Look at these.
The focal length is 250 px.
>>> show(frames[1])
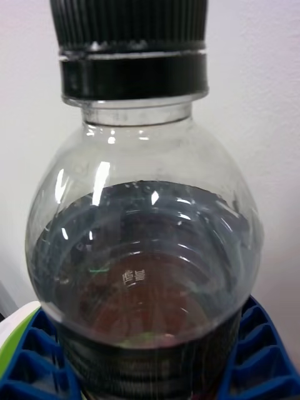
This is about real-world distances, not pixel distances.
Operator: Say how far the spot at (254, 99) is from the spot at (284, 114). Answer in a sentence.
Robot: The spot at (254, 99) and the spot at (284, 114) sit about 1.5 inches from each other.
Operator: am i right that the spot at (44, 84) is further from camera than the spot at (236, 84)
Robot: Yes
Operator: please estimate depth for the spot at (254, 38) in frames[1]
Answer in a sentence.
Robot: The spot at (254, 38) in frames[1] lies at roughly 10.0 inches from the camera.
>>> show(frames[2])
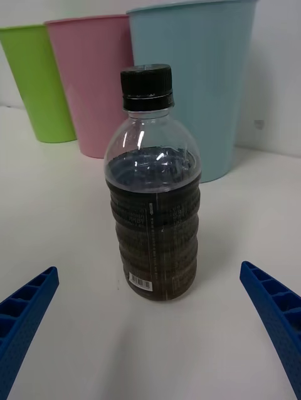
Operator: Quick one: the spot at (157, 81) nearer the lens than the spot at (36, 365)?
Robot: Yes
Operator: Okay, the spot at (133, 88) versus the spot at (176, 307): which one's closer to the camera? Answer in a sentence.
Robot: Of the two, the spot at (133, 88) and the spot at (176, 307), the one nearest the camera is the spot at (133, 88).
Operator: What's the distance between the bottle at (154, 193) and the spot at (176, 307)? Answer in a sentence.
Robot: The real-world distance between the bottle at (154, 193) and the spot at (176, 307) is approximately 4.7 inches.
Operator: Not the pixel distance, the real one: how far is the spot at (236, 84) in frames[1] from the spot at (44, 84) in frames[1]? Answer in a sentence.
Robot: Measured point to point, the spot at (236, 84) in frames[1] and the spot at (44, 84) in frames[1] are 10.0 inches apart.
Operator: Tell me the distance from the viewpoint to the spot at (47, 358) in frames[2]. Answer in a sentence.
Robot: The distance from the camera to the spot at (47, 358) in frames[2] is 7.4 inches.
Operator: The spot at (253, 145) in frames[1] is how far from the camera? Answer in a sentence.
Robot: The range from the camera to the spot at (253, 145) in frames[1] is 11.9 inches.
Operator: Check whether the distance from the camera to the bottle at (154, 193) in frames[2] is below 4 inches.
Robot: No
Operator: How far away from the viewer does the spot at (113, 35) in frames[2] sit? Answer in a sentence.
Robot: The camera is separated from the spot at (113, 35) in frames[2] by 14.6 inches.
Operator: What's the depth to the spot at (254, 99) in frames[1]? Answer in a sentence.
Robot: As far as I can tell, the spot at (254, 99) in frames[1] is 11.0 inches from the camera.
